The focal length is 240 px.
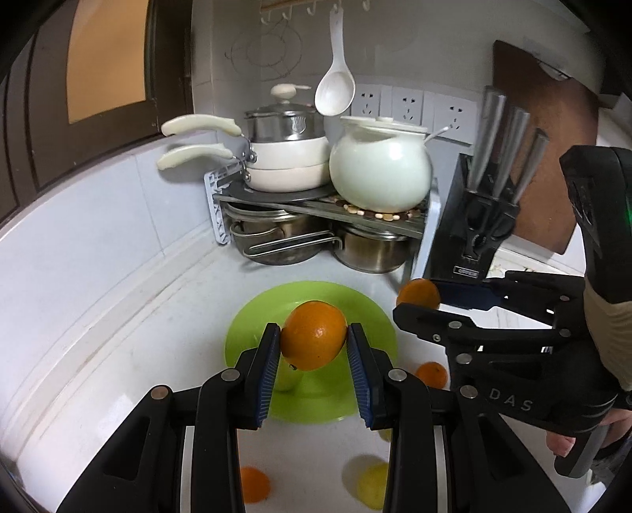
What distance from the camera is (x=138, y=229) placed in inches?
12.92

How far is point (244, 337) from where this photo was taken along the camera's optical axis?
0.303m

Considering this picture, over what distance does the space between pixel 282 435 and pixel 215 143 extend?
1.647 feet

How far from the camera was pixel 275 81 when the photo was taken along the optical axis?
370 mm

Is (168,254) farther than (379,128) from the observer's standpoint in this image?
Yes

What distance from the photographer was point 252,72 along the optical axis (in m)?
0.353

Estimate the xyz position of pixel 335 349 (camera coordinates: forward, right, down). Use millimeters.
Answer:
(110, 10, 39)

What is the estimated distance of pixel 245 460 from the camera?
186 mm

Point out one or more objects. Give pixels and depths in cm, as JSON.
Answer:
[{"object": "round lime-green plastic plate", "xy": [245, 339], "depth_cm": 30.1}, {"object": "white kitchen counter", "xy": [119, 355], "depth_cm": 26.9}]

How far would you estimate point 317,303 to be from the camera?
0.119 meters

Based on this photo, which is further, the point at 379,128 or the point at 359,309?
the point at 359,309

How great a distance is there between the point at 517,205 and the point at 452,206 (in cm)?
10.8

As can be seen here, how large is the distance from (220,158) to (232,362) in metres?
0.392

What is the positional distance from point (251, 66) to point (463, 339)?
0.530 m

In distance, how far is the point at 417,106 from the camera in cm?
36.0

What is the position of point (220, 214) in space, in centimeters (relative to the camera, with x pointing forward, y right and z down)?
(45.5, -18.7, -10.7)

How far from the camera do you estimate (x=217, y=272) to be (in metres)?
0.437

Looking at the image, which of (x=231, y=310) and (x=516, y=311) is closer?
(x=516, y=311)
